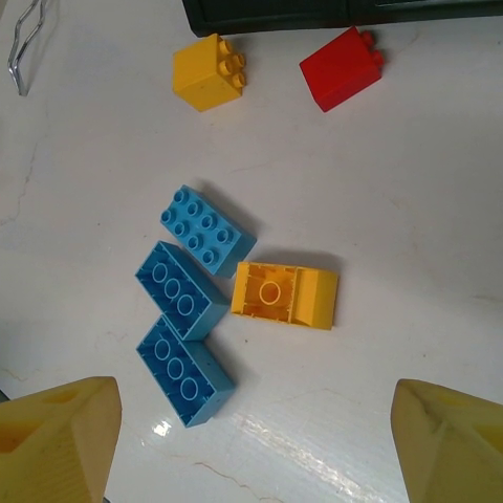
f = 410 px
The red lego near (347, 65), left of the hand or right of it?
Right.

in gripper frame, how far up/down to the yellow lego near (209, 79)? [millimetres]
Up: 52 millimetres.

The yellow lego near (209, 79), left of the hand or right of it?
Left.

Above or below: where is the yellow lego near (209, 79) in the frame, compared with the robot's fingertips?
Above.

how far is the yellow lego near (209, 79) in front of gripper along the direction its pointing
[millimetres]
227 millimetres.

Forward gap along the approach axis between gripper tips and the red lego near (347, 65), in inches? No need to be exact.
8 inches.

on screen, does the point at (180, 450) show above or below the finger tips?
Below.

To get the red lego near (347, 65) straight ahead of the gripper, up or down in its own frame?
Up.

